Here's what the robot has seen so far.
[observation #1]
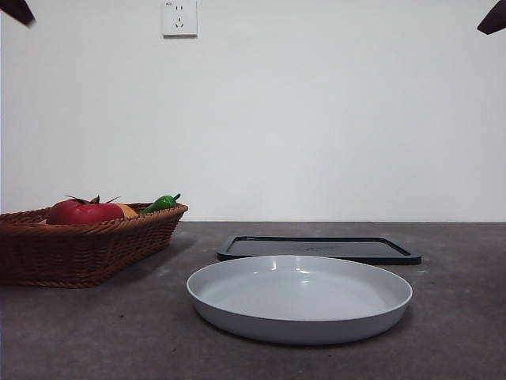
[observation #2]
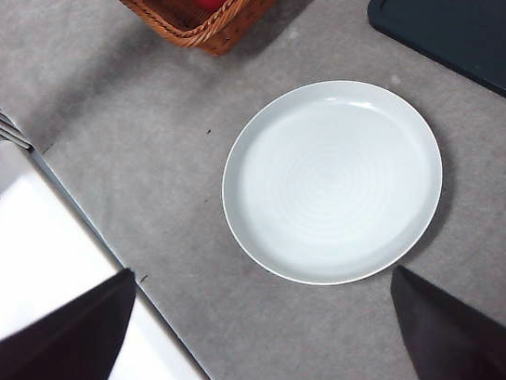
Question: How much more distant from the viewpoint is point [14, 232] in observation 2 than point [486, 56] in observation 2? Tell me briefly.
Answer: My estimate is 4.7 inches.

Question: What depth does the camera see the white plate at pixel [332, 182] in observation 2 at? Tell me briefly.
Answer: It's roughly 14.3 inches from the lens.

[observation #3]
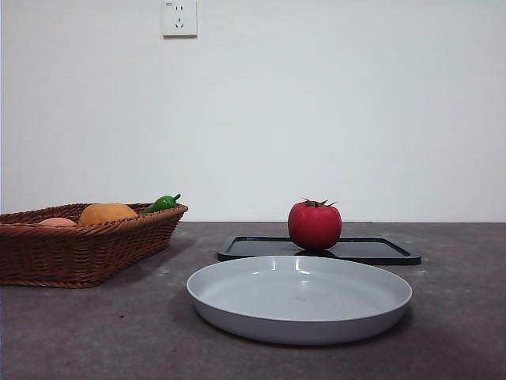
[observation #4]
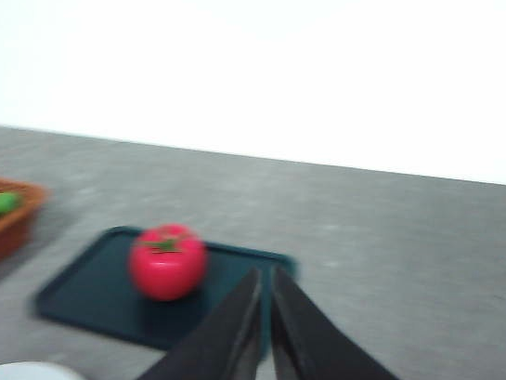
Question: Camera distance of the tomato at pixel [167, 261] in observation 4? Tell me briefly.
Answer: About 17.0 inches.

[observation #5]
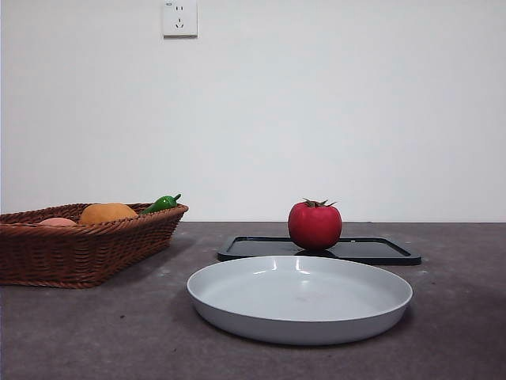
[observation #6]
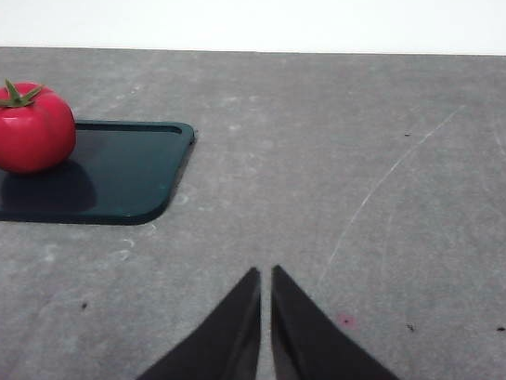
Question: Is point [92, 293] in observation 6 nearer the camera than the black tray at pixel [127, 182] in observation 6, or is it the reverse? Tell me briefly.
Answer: Point [92, 293] in observation 6 sits closer.

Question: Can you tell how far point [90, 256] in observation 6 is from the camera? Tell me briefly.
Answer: I'd say 11.7 inches.

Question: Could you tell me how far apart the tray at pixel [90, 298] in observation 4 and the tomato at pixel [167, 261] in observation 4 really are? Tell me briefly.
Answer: It's about 4.3 inches.

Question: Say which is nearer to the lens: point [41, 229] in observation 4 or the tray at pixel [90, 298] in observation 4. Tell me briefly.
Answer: The tray at pixel [90, 298] in observation 4 is the nearer one.

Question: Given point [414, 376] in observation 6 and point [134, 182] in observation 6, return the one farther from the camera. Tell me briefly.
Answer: Point [134, 182] in observation 6, I'd say.

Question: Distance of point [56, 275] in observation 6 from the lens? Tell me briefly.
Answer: Looks like 11.1 inches.

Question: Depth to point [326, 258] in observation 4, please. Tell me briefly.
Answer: 20.7 inches from the camera.

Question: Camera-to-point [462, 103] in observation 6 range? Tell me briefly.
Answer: The camera is 20.1 inches from point [462, 103] in observation 6.

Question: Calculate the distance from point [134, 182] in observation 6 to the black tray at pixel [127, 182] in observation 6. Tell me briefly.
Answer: Around 0.2 inches, point to point.

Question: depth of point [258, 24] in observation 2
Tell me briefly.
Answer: Looks like 18.3 inches.

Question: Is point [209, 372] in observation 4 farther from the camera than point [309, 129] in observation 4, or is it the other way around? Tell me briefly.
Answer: The farther one is point [309, 129] in observation 4.

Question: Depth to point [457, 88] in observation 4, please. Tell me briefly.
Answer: 25.1 inches.

